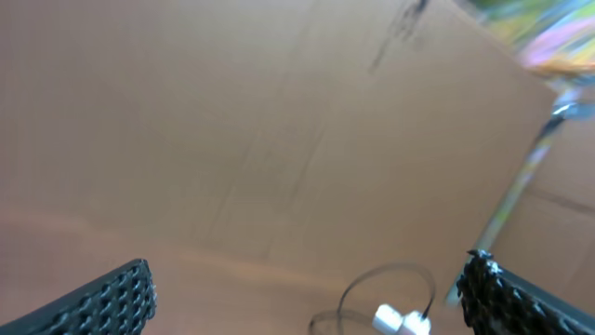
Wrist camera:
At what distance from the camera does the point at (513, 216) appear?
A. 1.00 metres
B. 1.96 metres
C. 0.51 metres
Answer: A.
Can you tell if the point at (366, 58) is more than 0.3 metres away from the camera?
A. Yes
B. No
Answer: A.
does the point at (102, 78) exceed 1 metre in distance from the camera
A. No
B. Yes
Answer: A.
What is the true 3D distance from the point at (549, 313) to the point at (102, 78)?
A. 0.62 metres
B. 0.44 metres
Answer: A.
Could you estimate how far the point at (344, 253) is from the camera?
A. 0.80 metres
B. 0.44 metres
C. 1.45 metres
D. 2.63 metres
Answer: A.
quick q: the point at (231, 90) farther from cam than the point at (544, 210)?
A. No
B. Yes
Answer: A.
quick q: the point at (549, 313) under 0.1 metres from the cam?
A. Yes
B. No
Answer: A.
